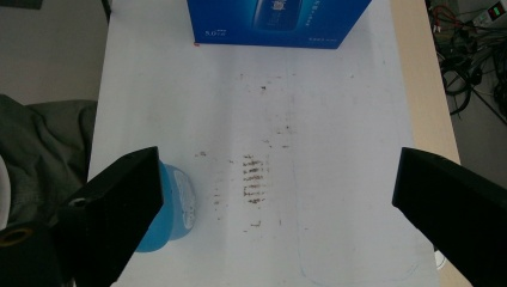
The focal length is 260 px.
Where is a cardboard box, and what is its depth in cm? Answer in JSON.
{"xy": [286, 23], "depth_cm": 38.6}
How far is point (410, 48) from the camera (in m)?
0.48
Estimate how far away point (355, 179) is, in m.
0.40
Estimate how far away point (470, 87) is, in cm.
125.1
